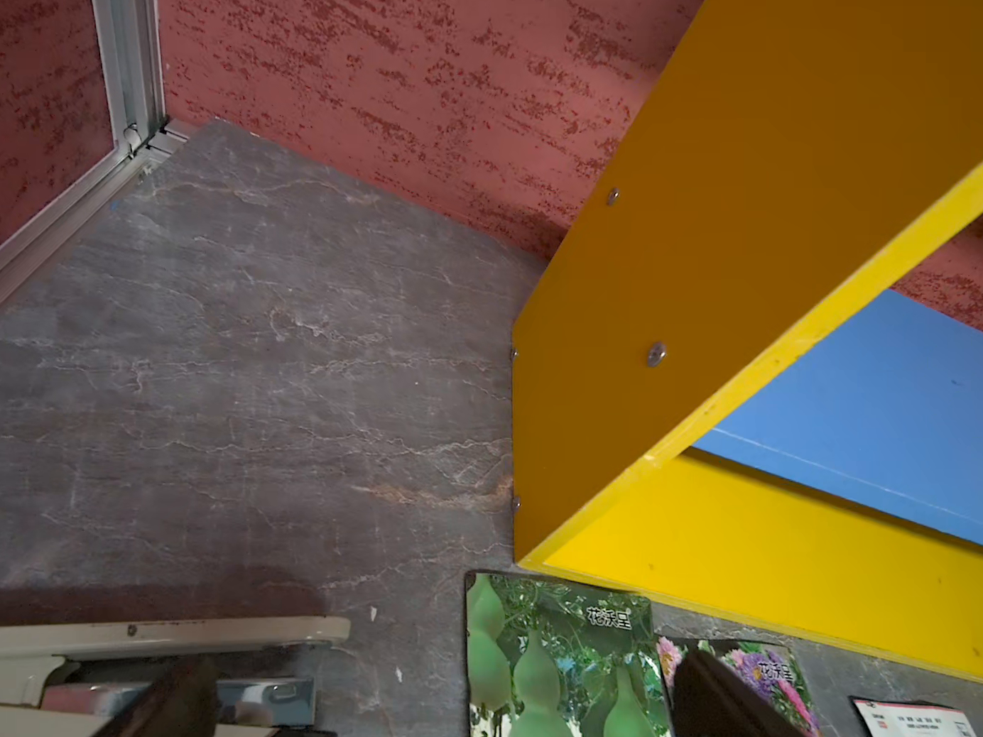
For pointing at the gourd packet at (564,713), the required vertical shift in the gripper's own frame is down.
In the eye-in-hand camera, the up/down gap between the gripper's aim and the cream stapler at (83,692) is 2.9 inches down.
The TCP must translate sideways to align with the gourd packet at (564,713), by 2.4 inches right.
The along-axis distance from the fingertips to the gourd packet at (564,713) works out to 3.5 inches.
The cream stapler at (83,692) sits 6.6 inches from the camera.
